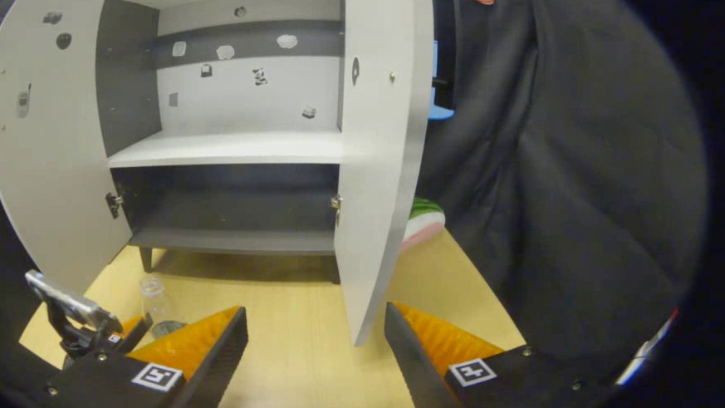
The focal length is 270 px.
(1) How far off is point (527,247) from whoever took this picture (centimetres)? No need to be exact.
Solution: 90cm
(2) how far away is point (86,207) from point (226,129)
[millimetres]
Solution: 417mm
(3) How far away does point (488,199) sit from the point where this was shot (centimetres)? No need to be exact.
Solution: 100cm
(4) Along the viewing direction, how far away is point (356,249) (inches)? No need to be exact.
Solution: 13in
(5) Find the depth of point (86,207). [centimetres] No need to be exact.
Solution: 28cm
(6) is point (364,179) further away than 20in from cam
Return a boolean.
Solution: false
